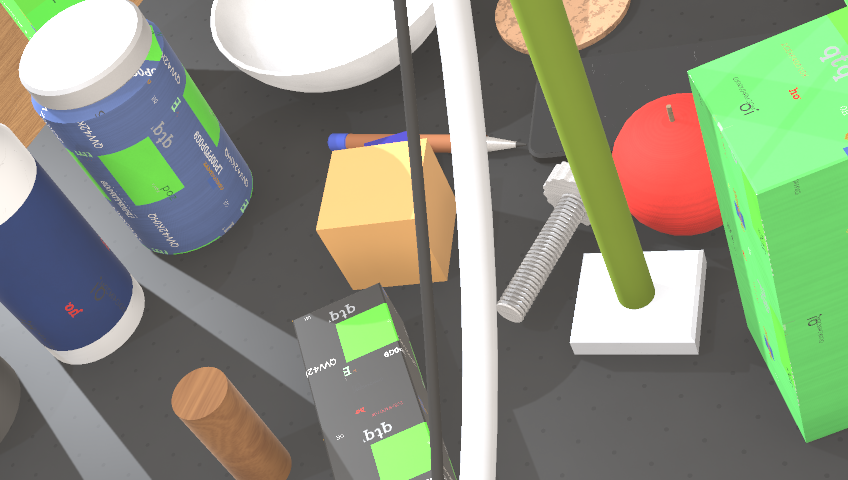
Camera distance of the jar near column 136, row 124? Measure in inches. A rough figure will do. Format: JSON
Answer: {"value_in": 28}
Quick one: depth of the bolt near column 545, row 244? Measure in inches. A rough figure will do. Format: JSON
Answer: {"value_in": 26}
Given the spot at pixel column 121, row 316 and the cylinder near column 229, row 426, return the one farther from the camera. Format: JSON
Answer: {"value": "spot at pixel column 121, row 316"}
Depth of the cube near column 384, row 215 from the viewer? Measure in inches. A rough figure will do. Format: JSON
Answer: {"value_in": 27}
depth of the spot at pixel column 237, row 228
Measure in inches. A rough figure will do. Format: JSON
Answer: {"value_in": 31}
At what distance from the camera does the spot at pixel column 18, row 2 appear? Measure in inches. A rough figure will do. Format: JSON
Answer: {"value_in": 30}
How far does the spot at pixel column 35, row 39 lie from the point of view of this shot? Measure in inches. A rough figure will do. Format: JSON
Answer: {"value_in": 28}
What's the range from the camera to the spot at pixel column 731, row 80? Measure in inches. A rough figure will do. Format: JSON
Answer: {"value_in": 19}
